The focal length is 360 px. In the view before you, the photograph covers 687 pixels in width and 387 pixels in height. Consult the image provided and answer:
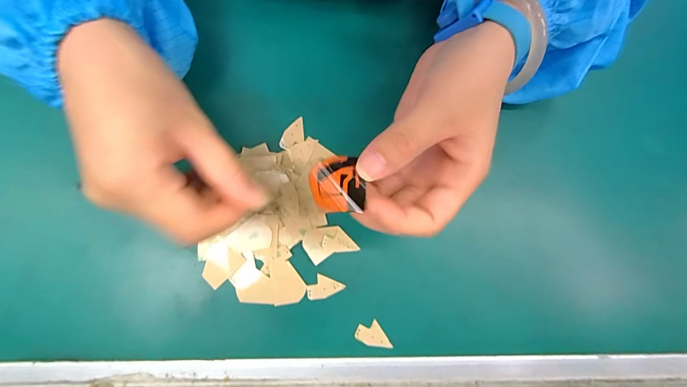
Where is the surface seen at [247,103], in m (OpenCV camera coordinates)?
(-0.072, -0.067, 0.266)

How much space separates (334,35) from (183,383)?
277 millimetres

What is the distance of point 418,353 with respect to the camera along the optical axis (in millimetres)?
256

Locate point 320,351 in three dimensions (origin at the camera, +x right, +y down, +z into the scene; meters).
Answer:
(-0.016, 0.110, 0.250)

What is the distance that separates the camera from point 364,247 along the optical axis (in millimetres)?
263

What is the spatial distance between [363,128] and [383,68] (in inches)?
2.14

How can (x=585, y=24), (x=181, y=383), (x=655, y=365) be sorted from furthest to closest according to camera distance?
(x=655, y=365) → (x=181, y=383) → (x=585, y=24)

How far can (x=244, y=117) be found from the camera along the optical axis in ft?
0.865

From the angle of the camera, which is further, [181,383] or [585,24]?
[181,383]

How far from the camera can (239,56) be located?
0.884ft

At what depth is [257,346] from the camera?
0.249 m

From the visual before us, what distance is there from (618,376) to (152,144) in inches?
13.39

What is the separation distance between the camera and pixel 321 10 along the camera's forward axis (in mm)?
286

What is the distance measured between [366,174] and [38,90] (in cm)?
18.3

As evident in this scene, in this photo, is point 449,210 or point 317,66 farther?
point 317,66

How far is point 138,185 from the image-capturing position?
0.511 ft

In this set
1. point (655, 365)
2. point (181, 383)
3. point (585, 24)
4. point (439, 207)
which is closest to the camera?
point (439, 207)

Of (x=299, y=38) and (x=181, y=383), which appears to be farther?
(x=299, y=38)

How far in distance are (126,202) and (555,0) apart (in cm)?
25.6

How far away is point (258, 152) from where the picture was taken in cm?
26.0

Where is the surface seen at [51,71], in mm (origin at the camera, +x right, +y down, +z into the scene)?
(-148, -61, 180)

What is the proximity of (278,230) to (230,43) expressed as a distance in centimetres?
14.5

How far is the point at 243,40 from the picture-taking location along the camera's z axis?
0.272 m
